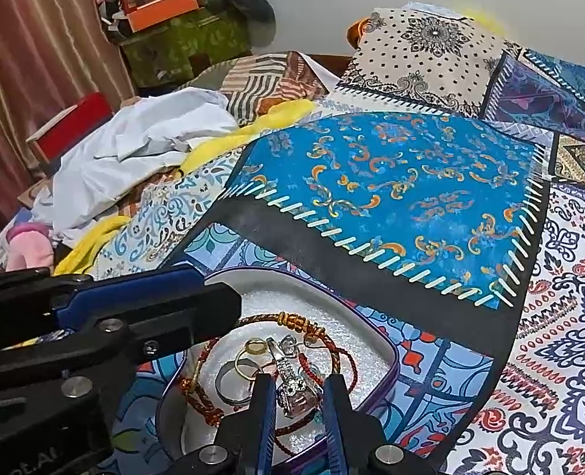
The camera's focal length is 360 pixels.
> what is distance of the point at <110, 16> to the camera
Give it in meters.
It's about 1.276 meters away.
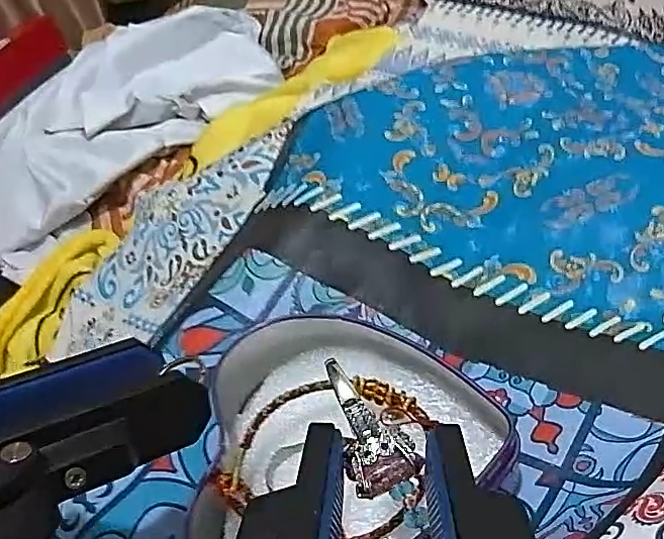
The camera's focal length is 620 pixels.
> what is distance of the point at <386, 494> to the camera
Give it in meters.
It's about 0.172 meters away.
